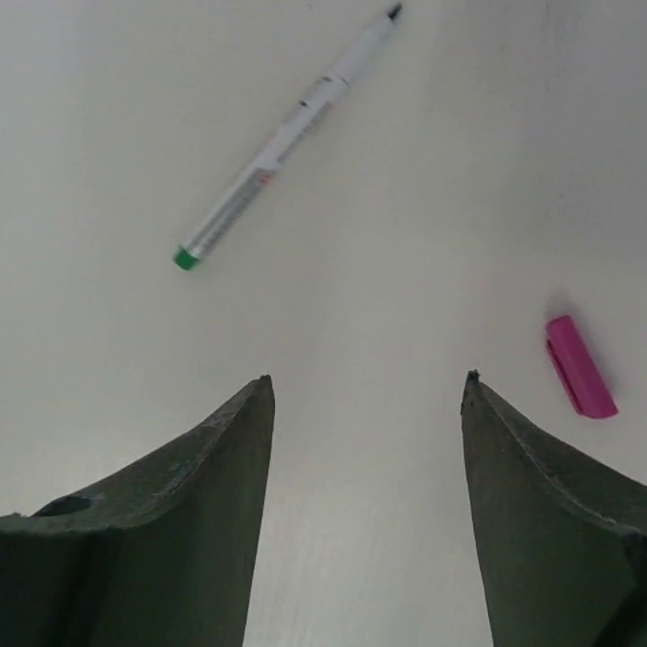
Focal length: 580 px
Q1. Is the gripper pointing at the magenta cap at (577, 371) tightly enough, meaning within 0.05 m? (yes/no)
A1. No

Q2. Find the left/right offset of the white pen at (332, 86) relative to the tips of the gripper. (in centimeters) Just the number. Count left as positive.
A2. 1.5

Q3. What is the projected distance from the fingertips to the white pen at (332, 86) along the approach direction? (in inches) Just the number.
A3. 5.3

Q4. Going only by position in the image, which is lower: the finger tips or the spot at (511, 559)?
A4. The spot at (511, 559)

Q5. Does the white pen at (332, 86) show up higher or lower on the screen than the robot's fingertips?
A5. Higher

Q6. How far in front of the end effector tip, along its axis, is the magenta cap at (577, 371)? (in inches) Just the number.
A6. 1.7

